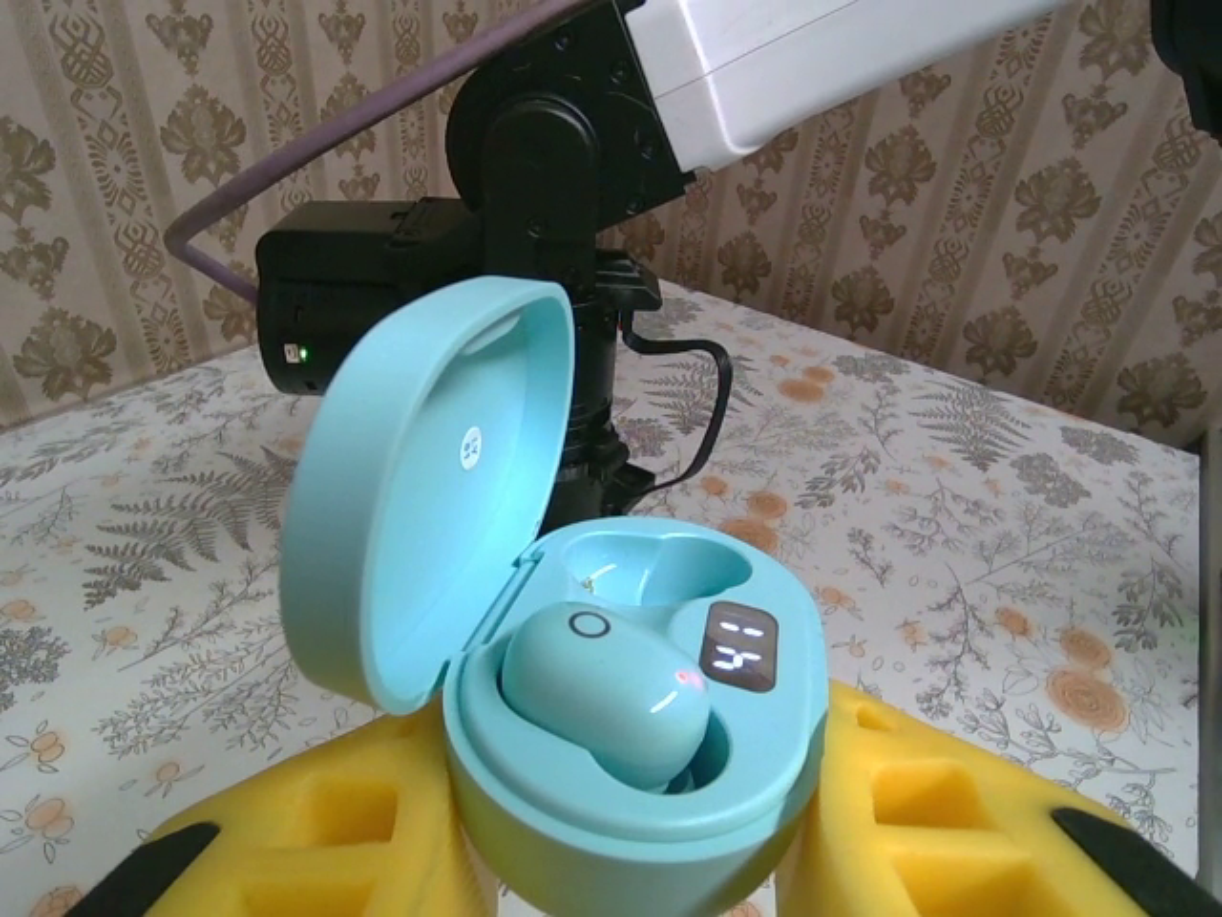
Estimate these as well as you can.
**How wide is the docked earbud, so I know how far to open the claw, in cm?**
Just about 1.3 cm.

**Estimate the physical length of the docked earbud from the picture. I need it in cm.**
Approximately 2.1 cm.

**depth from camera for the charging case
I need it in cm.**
It's 8.3 cm away.

